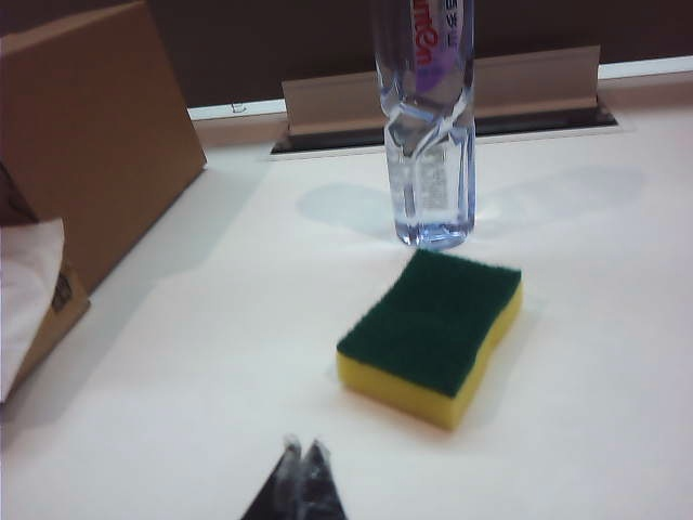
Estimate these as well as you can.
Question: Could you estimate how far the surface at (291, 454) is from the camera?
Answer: 24.7 centimetres

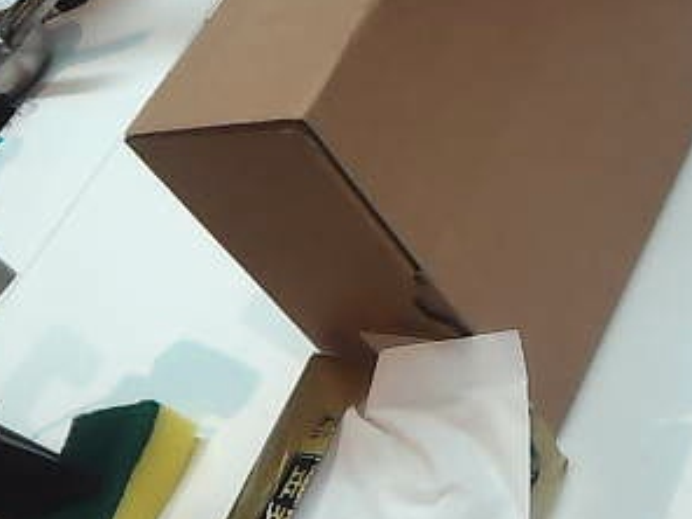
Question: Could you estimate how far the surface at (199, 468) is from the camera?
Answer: 49.9 centimetres

